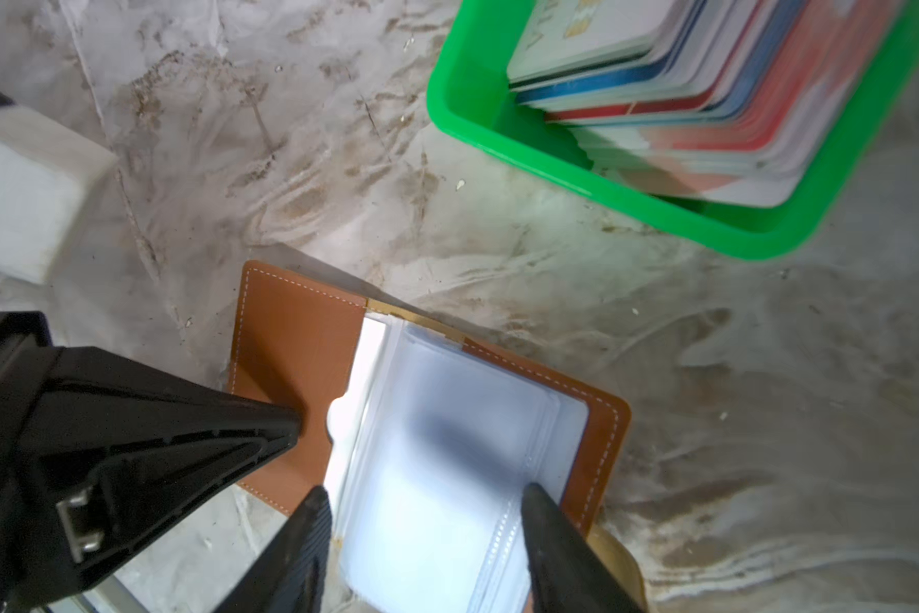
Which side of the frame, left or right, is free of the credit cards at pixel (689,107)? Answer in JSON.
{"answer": "left"}
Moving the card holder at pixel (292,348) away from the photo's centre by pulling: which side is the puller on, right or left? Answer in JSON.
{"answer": "left"}
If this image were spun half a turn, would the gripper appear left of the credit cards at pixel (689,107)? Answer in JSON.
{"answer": "no"}
